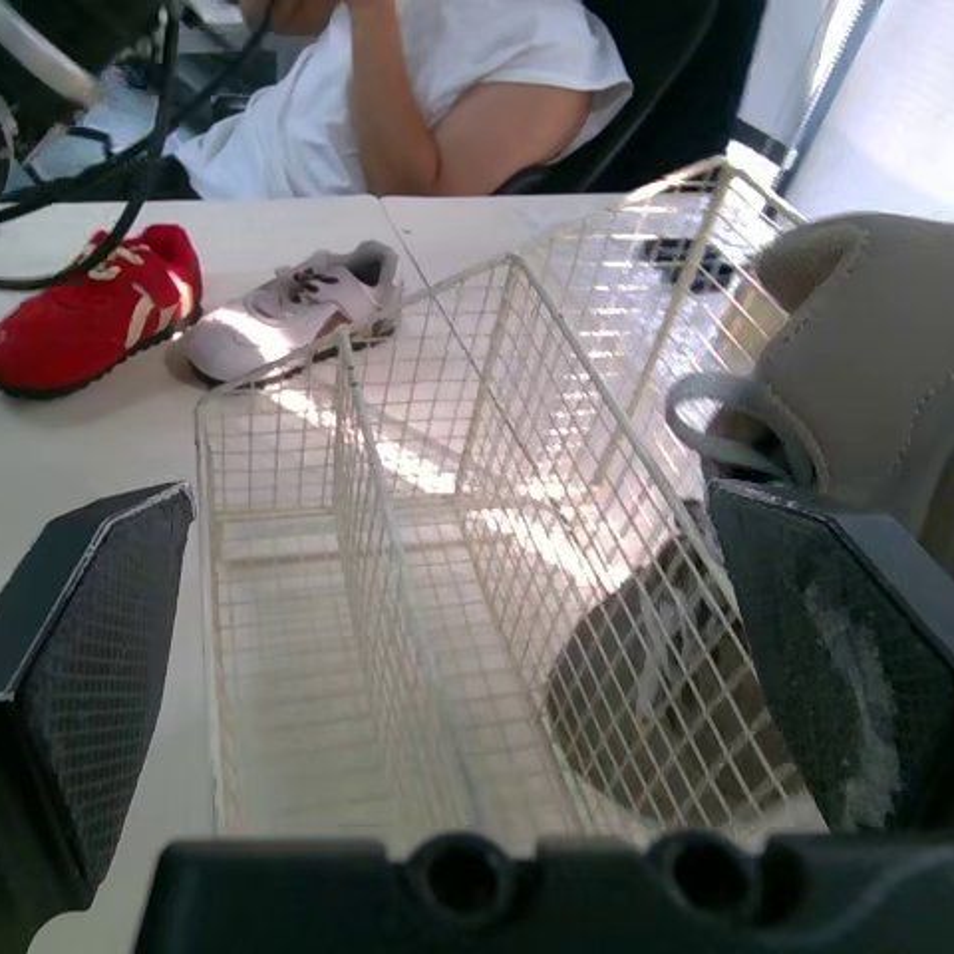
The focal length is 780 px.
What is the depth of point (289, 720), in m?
0.356
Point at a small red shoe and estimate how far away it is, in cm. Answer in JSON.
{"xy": [72, 332], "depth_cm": 47.7}
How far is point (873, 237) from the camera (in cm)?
13.2
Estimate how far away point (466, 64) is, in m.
0.903
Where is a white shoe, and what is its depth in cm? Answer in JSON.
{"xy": [318, 297], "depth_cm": 51.0}
